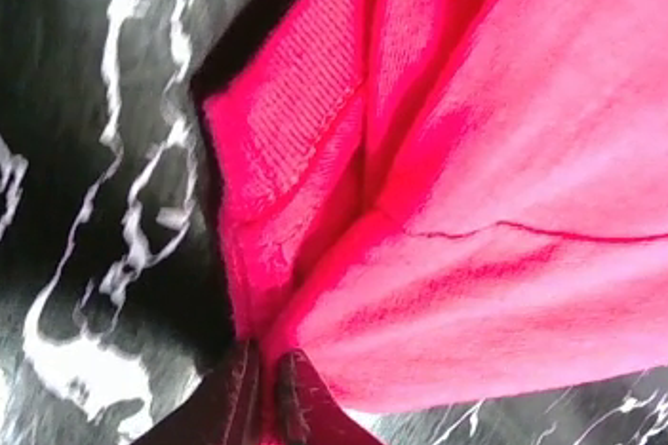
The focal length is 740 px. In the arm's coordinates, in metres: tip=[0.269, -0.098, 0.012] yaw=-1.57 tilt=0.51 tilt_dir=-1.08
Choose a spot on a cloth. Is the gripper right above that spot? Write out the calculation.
Cloth: pixel (554, 132)
Spot straight below the gripper: (267, 363)
Offset right in the image ≈ 0.059 m
Offset up in the image ≈ 0.041 m
Image right, in the arm's axes = (cos(yaw), sin(yaw)) = (cos(-1.57), sin(-1.57)) = (0.001, -1.000)
Image up, in the arm's axes = (-sin(yaw), cos(yaw)) = (1.000, 0.001)
Move = offset right * image right + offset up * image up = 0.059 * (0.001, -1.000) + 0.041 * (1.000, 0.001) = (0.041, -0.059) m
Target = tip + move = (0.269, -0.098) + (0.041, -0.059) = (0.310, -0.157) m
Length of the move = sqrt(0.041^2 + (-0.059)^2) = 0.072 m
Lined up (within 0.02 m)? 0.072 >= 0.02, so no
